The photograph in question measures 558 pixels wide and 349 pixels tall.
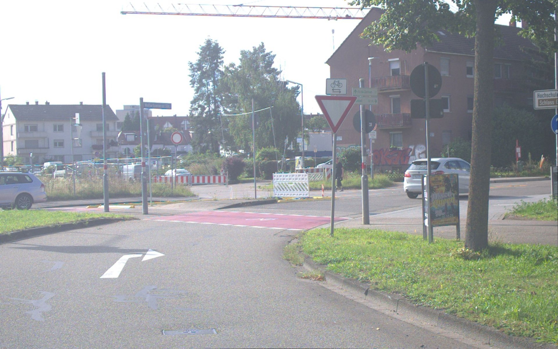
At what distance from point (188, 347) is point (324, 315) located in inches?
81.1

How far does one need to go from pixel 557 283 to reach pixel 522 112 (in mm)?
65111

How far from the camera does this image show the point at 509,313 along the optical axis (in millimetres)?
8923

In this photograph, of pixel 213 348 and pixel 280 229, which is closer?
pixel 213 348

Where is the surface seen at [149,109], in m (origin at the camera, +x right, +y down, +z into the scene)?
(-3.98, -1.91, 31.06)

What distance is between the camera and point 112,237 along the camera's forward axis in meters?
21.4

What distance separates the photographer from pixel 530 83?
7849 centimetres

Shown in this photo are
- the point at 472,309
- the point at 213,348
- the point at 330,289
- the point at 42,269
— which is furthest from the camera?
the point at 42,269

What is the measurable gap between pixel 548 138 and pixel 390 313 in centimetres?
6687

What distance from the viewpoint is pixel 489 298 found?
33.1ft

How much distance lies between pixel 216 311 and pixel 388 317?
5.81 feet

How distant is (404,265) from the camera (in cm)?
1358

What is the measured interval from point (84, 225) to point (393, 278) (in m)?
14.1

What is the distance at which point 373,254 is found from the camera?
597 inches

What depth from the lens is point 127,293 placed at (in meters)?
12.0

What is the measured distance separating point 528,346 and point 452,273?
16.5 ft

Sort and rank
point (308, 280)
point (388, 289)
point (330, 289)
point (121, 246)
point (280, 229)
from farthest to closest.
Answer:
point (280, 229), point (121, 246), point (308, 280), point (330, 289), point (388, 289)

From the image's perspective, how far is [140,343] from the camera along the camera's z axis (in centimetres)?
866

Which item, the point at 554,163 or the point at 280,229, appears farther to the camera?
the point at 554,163

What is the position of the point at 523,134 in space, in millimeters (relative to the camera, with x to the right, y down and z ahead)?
(18133, -2640, 73368)

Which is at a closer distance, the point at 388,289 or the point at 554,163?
the point at 388,289

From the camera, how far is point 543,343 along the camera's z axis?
25.4 feet

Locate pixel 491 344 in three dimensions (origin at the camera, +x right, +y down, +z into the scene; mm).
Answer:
(1773, 1419, 8225)
